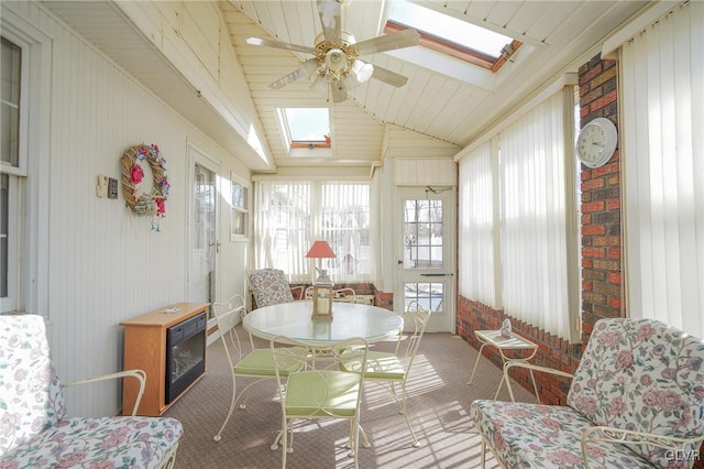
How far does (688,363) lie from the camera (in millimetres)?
1292

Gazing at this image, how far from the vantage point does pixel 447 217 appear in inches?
181

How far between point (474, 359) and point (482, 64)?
3.10 m

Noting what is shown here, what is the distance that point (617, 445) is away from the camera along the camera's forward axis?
4.66 ft

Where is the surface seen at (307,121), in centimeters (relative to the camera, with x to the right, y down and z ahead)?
(-75, -189, 531)

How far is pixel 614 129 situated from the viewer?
78.1 inches

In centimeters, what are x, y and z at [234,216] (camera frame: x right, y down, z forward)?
(-187, -29, 504)

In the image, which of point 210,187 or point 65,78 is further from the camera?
point 210,187

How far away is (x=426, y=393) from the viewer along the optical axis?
2.80m

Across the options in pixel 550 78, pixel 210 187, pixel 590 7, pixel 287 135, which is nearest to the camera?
pixel 590 7

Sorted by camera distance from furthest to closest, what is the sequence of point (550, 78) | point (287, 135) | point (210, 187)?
point (287, 135)
point (210, 187)
point (550, 78)

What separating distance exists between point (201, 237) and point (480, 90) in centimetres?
349

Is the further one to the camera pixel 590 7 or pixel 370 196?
pixel 370 196

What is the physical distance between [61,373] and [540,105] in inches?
153

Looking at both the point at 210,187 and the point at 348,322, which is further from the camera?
the point at 210,187

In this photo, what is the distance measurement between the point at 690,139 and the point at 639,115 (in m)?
0.32

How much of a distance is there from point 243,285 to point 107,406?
2962mm

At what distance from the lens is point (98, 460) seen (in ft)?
4.05

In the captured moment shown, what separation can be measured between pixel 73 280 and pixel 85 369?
596 mm

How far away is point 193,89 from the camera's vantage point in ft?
8.87

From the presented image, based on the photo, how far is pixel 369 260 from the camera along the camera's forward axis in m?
5.61

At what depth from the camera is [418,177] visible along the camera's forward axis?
4480 mm

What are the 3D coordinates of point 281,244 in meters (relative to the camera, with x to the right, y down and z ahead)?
(-1.26, 0.18, 5.60)
